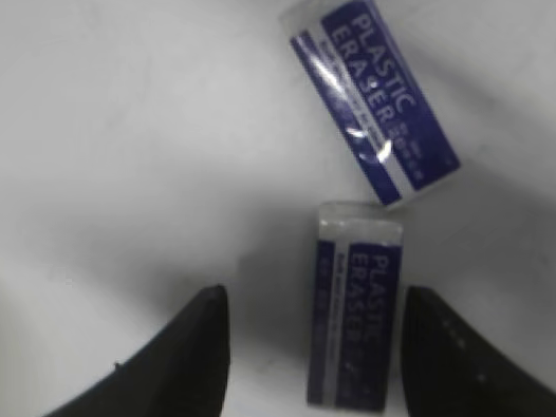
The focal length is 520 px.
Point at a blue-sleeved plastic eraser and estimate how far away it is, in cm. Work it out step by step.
Location: (355, 316)
Endpoints: (347, 408), (362, 207)
Size in the image = sqrt((362 - 347)**2 + (408 - 207)**2) = 202 px
Real size ~ 5.0 cm
Depth = focal length * real size / size in the image = 520 * 5.0 / 202 = 12.9 cm
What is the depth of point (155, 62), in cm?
12.5
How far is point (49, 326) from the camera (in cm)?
14.3
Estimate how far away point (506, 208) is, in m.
0.127
